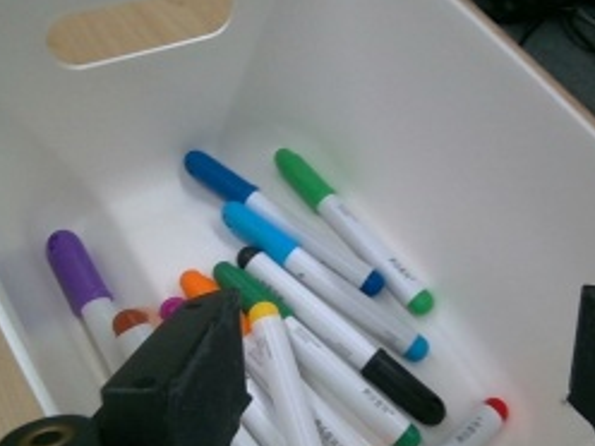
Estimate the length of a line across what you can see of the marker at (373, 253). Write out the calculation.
Physical size ≈ 13.4 cm
Edge pixels: (277, 151), (427, 309)
Size in pixels = sqrt((427 - 277)^2 + (309 - 151)^2) = 218 px
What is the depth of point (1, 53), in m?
0.197
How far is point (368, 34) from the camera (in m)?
0.247
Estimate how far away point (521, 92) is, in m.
0.200
